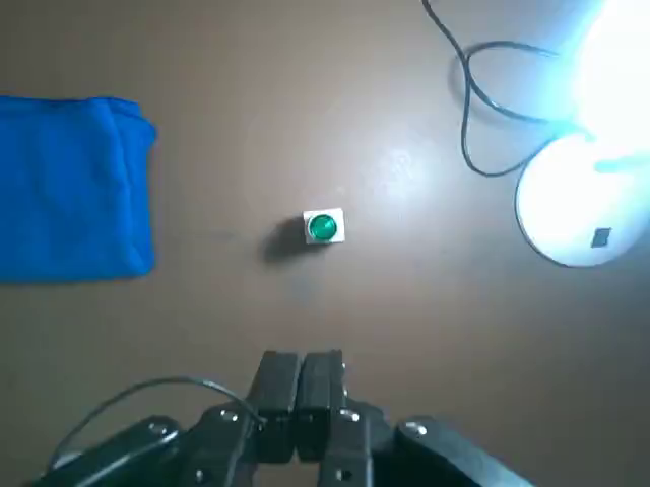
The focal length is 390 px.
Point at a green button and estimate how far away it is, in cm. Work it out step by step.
Position in the image: (321, 225)
Edge pixels: (309, 227), (336, 227)
Apparent size = 336 - 309 = 27 px
Real size ~ 2.3 cm
Distance from the camera = focal length * real size / apparent size = 390 * 2.3 / 27 = 33.2 cm
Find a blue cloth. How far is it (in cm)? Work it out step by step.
Position in the image: (73, 154)
Edge pixels: (78, 100), (78, 279)
Apparent size = 279 - 100 = 179 px
Real size ~ 17.4 cm
Distance from the camera = focal length * real size / apparent size = 390 * 17.4 / 179 = 37.9 cm
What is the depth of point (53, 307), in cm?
41.9
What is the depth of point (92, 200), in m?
0.378
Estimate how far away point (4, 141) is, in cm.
37.8
